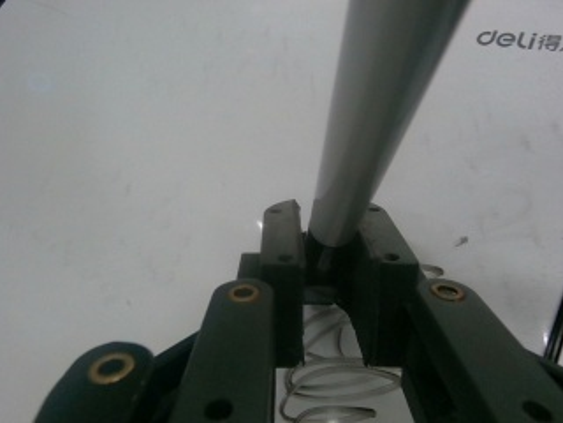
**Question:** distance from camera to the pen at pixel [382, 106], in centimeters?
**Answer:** 5.1 cm.

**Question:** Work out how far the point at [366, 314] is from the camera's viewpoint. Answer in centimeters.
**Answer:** 7.9 cm.

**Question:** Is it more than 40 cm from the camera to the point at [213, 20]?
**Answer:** No.

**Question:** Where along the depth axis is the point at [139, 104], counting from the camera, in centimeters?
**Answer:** 18.6 cm.

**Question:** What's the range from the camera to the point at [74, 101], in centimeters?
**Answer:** 21.2 cm.

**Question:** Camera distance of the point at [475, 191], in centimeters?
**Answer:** 11.0 cm.

